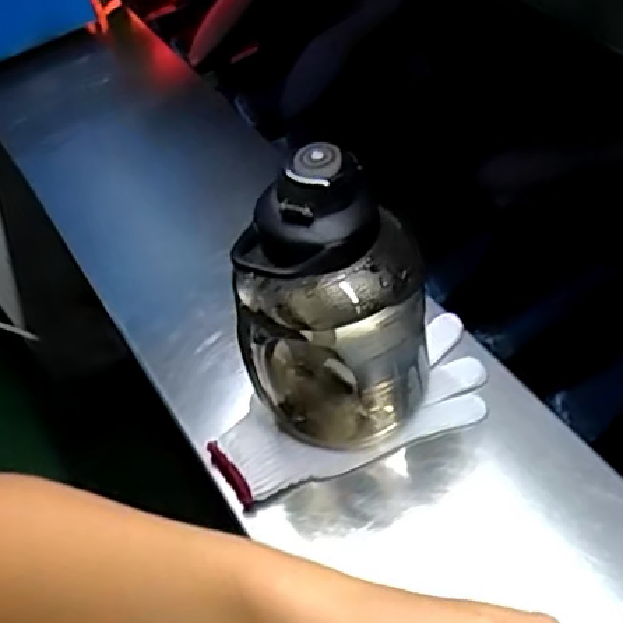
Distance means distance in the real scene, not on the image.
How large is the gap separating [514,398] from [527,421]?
23 mm

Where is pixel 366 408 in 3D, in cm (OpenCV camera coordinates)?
(4.1, 7.2, 58.9)

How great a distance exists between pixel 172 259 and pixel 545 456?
16.02 inches

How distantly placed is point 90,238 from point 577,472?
0.53m

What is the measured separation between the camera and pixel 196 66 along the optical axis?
108.8 centimetres

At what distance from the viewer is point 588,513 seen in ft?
1.77

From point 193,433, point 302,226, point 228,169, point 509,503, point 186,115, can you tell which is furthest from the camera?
point 186,115

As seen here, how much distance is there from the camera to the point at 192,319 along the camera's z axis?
0.72 metres

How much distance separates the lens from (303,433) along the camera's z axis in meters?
0.60

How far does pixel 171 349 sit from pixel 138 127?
363 mm

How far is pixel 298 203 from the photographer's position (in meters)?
0.47

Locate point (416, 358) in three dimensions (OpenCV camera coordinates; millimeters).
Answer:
(82, 36, 613)

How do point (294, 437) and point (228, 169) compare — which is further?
point (228, 169)

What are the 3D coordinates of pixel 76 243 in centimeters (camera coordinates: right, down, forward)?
(-24.4, -7.1, 82.9)

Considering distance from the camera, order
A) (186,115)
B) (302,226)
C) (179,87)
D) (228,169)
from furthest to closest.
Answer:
(179,87) → (186,115) → (228,169) → (302,226)

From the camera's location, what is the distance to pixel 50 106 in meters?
0.99

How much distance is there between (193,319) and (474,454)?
0.925 ft

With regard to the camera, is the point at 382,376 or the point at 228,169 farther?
the point at 228,169

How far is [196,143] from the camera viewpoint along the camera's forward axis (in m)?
0.90

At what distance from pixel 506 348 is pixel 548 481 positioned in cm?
16.2

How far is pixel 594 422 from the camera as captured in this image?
643mm

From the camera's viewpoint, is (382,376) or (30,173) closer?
(382,376)

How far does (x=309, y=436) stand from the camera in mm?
597
